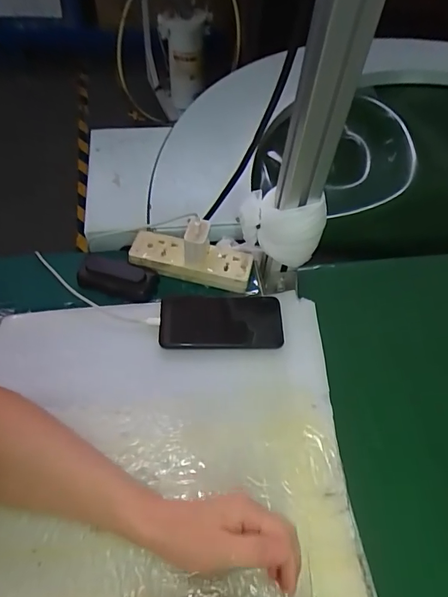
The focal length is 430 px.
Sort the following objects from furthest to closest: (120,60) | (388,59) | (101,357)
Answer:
(120,60) → (388,59) → (101,357)

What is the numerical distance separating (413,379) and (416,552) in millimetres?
270

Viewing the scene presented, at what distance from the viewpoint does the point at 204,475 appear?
1.501 ft

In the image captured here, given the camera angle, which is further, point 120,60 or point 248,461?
point 120,60

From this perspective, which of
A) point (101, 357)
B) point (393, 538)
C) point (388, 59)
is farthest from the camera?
point (388, 59)

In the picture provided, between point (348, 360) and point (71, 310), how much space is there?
0.46m

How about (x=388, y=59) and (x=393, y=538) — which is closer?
(x=393, y=538)

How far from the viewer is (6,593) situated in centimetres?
38.9

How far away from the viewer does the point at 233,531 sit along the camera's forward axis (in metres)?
0.35

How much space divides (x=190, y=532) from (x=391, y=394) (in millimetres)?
490

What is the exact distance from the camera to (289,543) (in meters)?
0.35

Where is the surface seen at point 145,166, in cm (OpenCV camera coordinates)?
(-13.2, -22.0, 71.4)

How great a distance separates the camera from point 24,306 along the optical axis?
1.872 feet

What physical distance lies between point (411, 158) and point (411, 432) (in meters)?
0.49

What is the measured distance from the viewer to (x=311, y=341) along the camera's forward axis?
0.54 meters

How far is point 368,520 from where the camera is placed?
0.72 meters

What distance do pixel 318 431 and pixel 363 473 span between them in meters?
0.33

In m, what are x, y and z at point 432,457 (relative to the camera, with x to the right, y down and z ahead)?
(0.346, 0.265, 0.709)

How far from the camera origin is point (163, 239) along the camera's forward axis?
2.015 feet

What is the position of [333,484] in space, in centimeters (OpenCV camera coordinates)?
(11.6, 19.8, 45.5)

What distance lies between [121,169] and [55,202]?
1404mm

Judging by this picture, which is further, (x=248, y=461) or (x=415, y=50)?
(x=415, y=50)

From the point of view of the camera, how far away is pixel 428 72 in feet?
3.29
